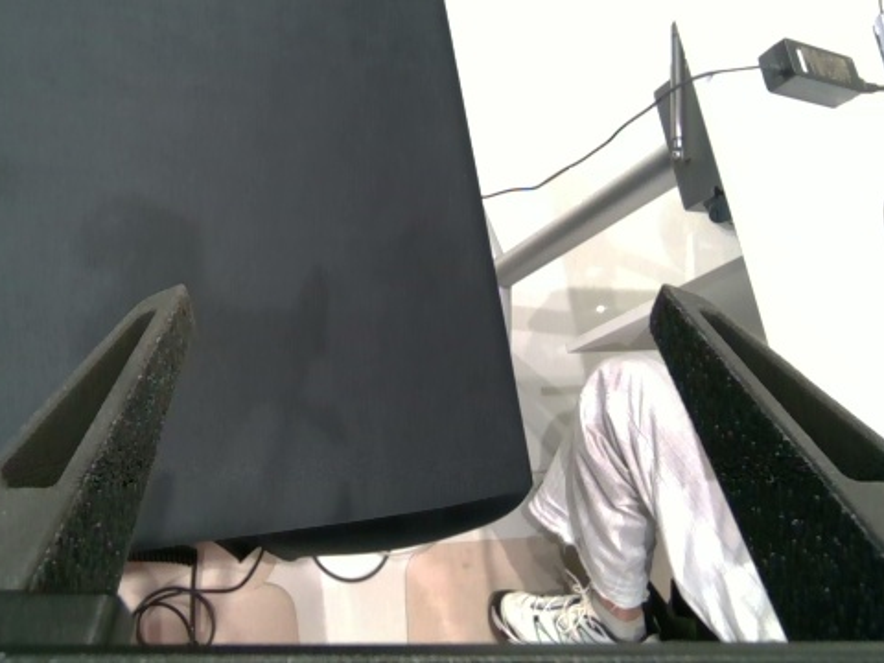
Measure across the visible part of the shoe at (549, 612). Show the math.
Real span: about 17.7 cm
Edges: (490, 612), (592, 612)
Span in pixels = 592 - 490 = 102 px
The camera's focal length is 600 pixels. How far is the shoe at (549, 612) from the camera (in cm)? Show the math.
Distance from the camera = focal length * real span / span in pixels = 600 * 17.7 / 102 = 104.1 cm
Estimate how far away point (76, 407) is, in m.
0.09
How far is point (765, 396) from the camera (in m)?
0.09
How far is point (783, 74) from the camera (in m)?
0.62
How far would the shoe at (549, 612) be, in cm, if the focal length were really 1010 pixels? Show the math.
Distance from the camera = focal length * real span / span in pixels = 1010 * 17.7 / 102 = 175.3 cm
